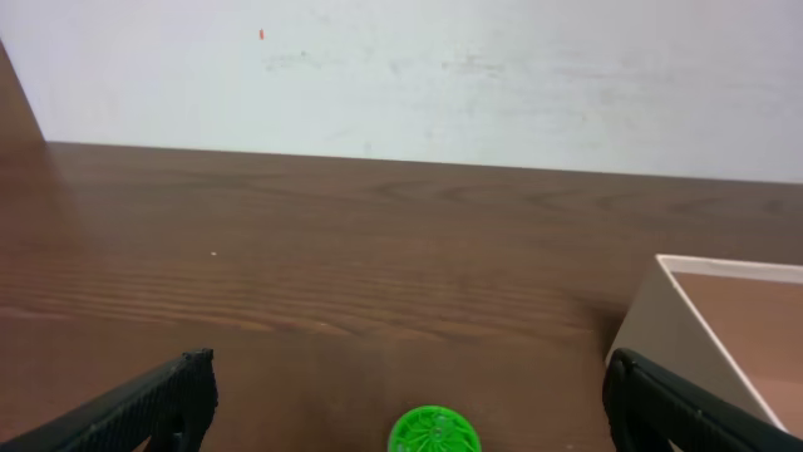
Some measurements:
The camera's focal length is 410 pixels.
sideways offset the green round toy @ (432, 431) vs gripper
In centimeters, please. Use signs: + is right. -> +1.6
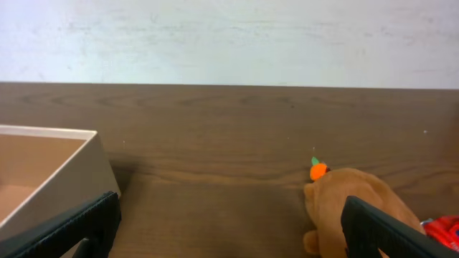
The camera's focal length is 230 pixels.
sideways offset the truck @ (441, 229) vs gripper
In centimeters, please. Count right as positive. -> +20.0
